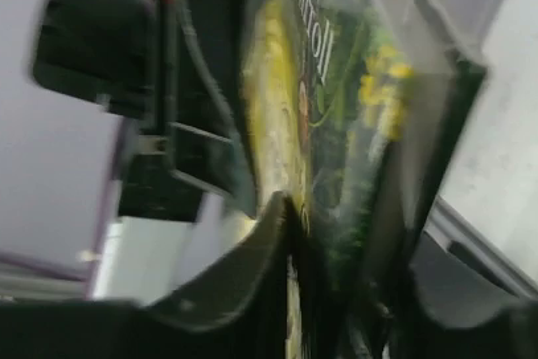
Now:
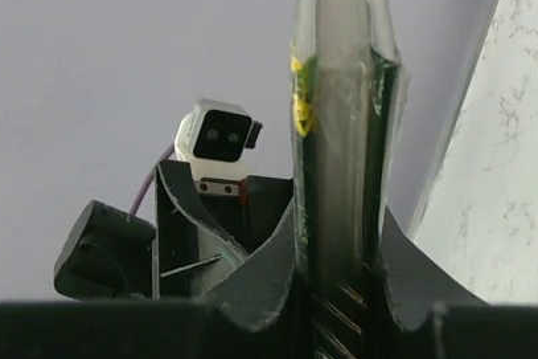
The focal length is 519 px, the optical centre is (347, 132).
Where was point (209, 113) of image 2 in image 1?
moved
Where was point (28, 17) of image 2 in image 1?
out of view
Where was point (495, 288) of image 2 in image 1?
[531, 168]
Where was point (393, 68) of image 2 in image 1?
moved
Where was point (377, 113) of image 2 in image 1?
moved
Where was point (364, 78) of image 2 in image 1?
moved
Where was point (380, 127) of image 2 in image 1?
moved
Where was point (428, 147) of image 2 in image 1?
[475, 10]
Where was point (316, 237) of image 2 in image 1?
on the gripper
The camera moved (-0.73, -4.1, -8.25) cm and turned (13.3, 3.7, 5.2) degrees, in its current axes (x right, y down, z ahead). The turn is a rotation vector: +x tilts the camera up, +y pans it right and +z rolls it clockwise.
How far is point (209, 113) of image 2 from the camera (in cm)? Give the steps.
Same point in image 1: it moved, so can't triangulate
Depth by eye ≈ 38.8 cm
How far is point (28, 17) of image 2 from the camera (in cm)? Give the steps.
Same point in image 1: out of view, so can't triangulate
Depth by eye ≈ 62.0 cm
